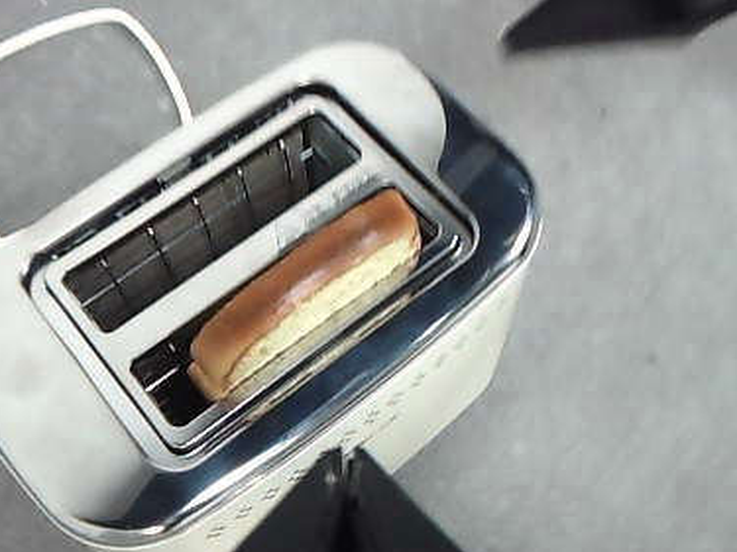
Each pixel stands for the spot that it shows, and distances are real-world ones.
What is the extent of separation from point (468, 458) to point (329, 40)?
1.084ft

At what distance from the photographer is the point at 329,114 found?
0.416m

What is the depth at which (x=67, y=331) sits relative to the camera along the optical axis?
0.366 metres

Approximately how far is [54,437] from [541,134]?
407 millimetres

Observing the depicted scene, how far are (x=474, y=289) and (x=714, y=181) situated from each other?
0.307 meters

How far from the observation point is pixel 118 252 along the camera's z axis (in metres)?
0.392

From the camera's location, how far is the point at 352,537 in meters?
0.107

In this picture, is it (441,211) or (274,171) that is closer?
(441,211)

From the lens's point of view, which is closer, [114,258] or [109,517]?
[109,517]

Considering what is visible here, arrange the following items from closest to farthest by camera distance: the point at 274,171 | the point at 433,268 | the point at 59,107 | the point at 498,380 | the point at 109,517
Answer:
the point at 109,517 < the point at 433,268 < the point at 274,171 < the point at 498,380 < the point at 59,107

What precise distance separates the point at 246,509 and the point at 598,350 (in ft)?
0.900

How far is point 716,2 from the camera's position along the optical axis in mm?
322

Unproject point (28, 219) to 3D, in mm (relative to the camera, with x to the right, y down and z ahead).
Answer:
(-230, -39, 602)

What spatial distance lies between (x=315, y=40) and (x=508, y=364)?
0.288 metres

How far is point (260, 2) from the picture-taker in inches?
27.03

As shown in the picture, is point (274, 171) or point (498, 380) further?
point (498, 380)

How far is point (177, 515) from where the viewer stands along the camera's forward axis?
13.03 inches

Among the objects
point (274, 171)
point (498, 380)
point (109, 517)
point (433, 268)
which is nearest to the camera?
point (109, 517)

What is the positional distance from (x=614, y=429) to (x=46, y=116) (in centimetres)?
44.4

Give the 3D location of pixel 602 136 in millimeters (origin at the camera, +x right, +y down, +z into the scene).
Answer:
(162, -97, 627)

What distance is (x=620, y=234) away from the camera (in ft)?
1.937

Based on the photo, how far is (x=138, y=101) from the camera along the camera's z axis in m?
0.647

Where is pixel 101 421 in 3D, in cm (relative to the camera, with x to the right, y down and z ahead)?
(-10.5, 5.7, 34.6)
